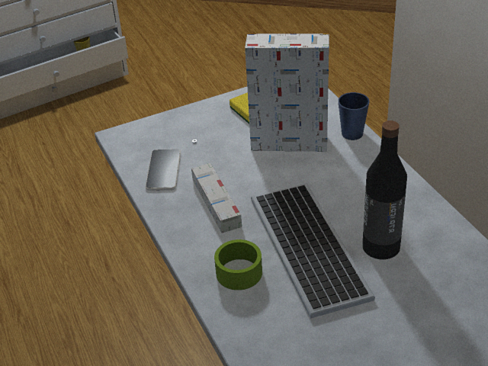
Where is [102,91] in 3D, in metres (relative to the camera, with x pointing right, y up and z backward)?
(-0.679, 0.441, -3.877)

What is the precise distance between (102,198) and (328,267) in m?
1.841

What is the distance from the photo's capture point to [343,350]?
56.69 inches

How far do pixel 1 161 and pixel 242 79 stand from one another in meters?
1.189

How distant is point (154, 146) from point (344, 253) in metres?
0.577

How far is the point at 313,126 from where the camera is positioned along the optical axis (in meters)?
1.844

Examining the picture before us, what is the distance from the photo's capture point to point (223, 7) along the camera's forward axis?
4474 mm

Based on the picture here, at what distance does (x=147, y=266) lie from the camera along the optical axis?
9.681ft

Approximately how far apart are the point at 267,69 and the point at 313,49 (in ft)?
0.366

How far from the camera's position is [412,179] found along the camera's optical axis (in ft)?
5.882

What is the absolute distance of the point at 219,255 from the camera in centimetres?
158.7

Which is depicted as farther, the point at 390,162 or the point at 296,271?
the point at 296,271

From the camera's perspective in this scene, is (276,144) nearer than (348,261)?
No

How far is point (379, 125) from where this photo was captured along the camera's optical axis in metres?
3.547

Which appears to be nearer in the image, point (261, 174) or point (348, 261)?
point (348, 261)

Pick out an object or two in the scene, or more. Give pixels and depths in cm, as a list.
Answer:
- phone [163,170]: 185.1 cm
- cup [353,114]: 185.8 cm

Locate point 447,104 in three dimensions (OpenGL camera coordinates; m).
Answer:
(0.534, 0.205, -2.122)

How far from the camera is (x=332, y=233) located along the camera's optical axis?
1648 millimetres
